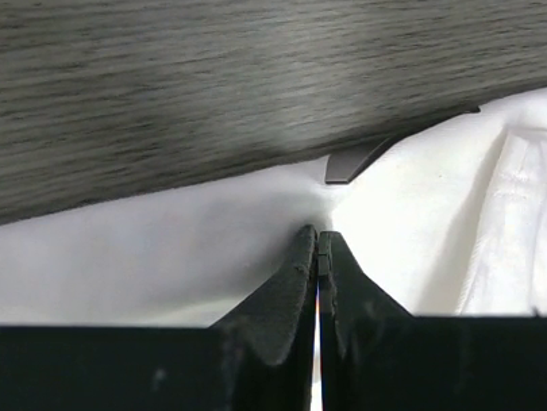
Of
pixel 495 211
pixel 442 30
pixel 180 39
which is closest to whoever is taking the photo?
pixel 180 39

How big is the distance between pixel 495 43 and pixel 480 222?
2.29 inches

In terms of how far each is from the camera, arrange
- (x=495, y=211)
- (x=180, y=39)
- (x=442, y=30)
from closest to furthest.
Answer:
1. (x=180, y=39)
2. (x=442, y=30)
3. (x=495, y=211)

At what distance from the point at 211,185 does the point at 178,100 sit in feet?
0.07

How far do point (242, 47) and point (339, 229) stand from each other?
0.06 metres

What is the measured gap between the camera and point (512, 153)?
16.3 cm

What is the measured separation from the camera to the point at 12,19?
105 mm

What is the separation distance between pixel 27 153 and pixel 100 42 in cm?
2.8

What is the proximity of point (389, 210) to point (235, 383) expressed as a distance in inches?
4.96

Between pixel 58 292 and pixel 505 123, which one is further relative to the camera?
pixel 505 123

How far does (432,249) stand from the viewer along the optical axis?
0.17 m

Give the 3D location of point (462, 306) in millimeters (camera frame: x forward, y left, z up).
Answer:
(181, -66, -35)

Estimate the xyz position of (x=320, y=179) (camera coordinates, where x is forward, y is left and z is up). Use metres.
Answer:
(0.142, -0.013, 0.007)

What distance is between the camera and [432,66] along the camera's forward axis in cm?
14.4

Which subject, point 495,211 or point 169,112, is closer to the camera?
point 169,112

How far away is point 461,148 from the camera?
15.5 cm

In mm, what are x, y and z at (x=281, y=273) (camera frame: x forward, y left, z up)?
(108, -2, -13)

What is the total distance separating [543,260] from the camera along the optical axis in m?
0.19

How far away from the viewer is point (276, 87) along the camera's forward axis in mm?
130

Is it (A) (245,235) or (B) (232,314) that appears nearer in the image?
(B) (232,314)

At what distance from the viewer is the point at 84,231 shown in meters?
0.13

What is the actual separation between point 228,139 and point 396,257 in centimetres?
6.8

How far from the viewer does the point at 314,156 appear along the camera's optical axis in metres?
0.14
